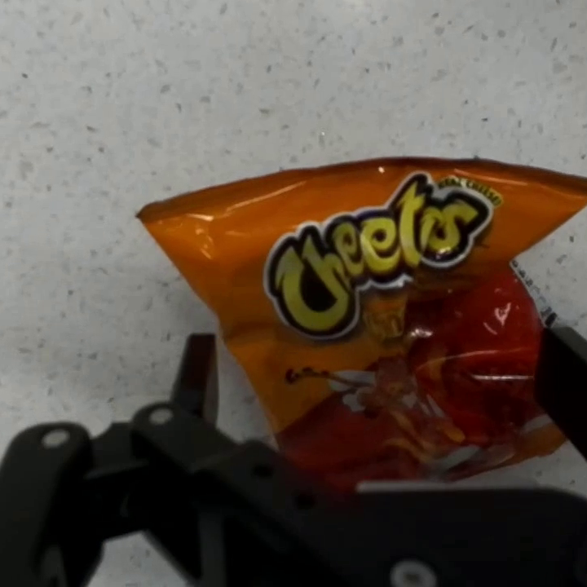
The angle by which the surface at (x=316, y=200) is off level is 31°.
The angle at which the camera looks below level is 72°.
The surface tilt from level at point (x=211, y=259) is 23°.
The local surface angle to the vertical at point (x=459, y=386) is 59°.
